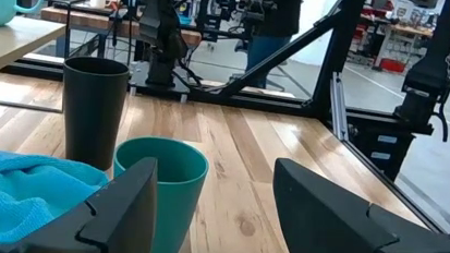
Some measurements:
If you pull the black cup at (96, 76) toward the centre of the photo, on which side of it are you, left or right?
Right

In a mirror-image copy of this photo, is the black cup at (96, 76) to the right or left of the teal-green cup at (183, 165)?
Right

